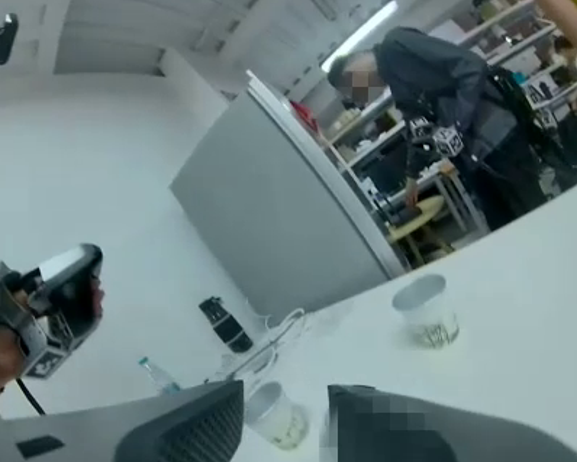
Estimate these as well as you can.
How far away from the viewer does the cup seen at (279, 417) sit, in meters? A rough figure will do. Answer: The cup seen at (279, 417) sits about 0.22 m away.
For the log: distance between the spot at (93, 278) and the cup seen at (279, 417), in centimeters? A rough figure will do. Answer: roughly 31 cm
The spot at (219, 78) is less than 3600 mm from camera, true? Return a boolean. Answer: true
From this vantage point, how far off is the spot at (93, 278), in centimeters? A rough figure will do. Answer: About 23 cm.
